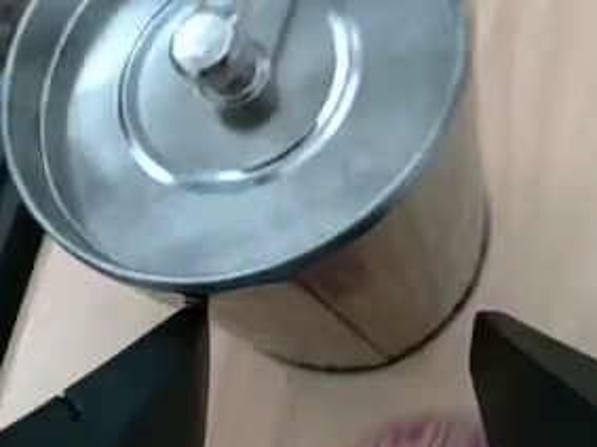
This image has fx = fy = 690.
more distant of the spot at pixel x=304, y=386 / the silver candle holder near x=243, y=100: spot at pixel x=304, y=386
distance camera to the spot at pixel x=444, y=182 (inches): 4.1
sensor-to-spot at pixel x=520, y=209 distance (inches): 6.7
